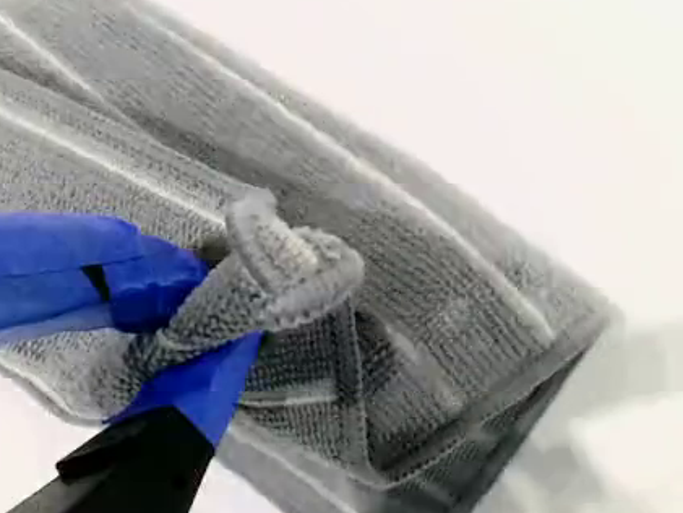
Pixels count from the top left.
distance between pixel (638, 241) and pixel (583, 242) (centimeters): 1.2
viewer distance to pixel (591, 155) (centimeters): 17.4
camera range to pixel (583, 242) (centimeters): 18.1
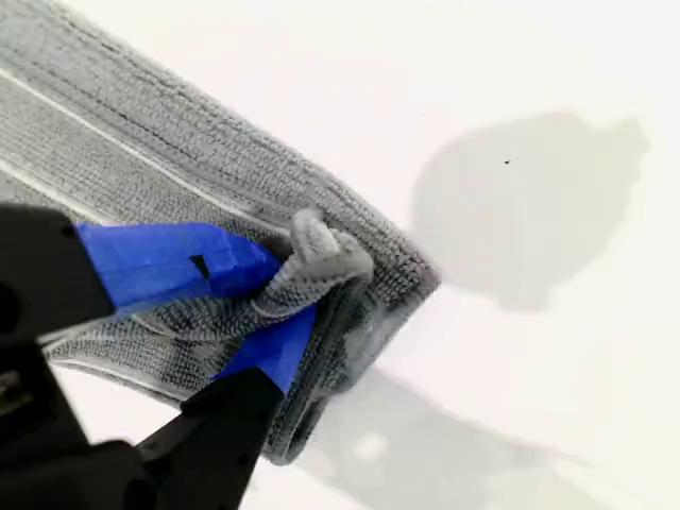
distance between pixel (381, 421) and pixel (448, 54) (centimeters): 12.6
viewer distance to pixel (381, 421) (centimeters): 17.7
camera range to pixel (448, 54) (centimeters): 12.1
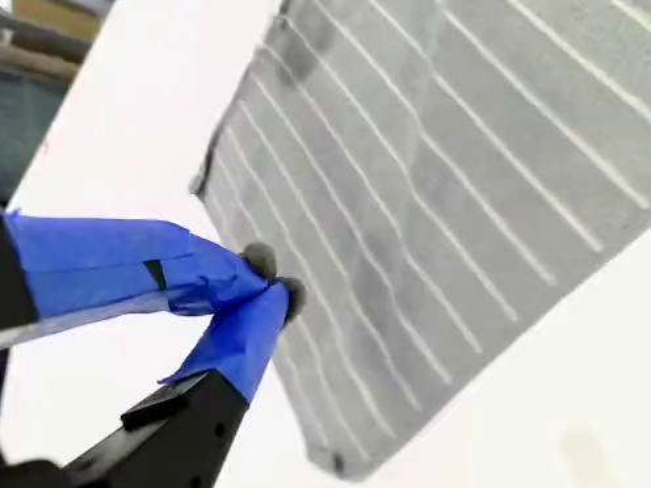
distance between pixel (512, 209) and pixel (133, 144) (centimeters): 34.6
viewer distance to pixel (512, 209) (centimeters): 26.8
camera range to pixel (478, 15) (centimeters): 28.0
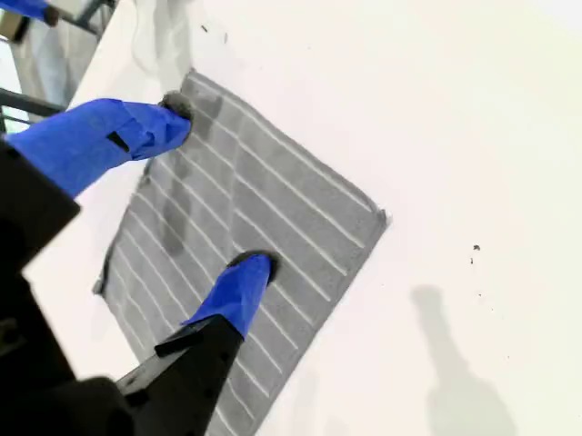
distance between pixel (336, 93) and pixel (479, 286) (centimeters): 16.9
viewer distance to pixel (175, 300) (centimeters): 38.2
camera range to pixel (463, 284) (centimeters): 25.0
